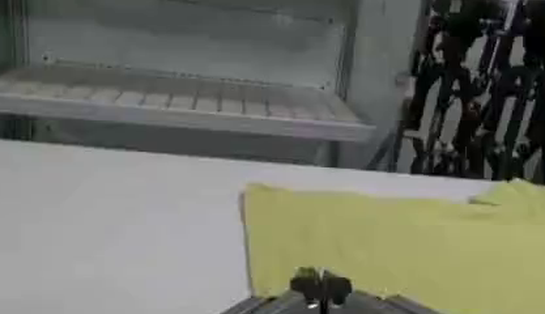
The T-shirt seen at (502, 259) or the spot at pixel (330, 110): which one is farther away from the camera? The spot at pixel (330, 110).
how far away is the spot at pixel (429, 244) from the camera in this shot Around 38.7 centimeters.
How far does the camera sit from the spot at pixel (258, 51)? Around 127.3 centimeters.
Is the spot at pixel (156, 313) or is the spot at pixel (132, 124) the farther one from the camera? The spot at pixel (132, 124).
